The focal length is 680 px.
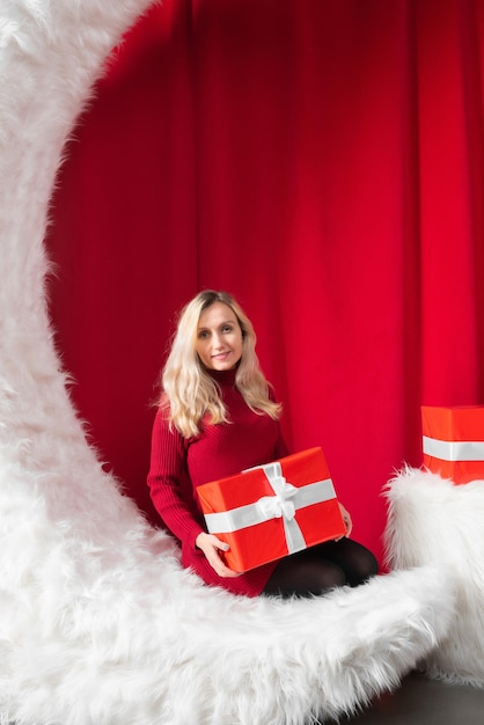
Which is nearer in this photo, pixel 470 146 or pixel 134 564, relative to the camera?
pixel 134 564

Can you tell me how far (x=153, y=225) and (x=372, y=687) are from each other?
126 centimetres

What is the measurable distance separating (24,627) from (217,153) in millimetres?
1351

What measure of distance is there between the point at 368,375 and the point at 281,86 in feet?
2.92

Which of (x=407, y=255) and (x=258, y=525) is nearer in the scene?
(x=258, y=525)

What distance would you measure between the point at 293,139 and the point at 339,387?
74 cm

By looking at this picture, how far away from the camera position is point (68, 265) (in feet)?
5.75

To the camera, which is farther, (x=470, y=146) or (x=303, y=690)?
(x=470, y=146)

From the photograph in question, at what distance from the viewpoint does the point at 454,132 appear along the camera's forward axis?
1855mm

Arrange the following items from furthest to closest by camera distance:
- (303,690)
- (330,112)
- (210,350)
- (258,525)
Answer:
(330,112), (210,350), (258,525), (303,690)

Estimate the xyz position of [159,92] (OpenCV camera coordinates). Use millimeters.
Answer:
(-229, -749, 1882)

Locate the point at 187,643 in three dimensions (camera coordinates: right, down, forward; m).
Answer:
(-0.09, 0.48, 1.16)

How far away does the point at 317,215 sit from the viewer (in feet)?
6.48

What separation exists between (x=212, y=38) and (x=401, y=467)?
133 cm

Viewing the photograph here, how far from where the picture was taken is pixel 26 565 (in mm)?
1232

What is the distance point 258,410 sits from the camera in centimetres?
169

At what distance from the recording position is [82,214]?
5.80 feet

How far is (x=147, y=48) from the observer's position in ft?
6.13

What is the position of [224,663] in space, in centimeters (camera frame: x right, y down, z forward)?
(-3, 50, 114)

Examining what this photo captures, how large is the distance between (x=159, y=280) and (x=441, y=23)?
3.48 ft

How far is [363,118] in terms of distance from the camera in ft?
6.42

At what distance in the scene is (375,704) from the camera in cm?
131

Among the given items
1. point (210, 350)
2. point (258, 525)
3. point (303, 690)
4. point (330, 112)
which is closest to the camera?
point (303, 690)
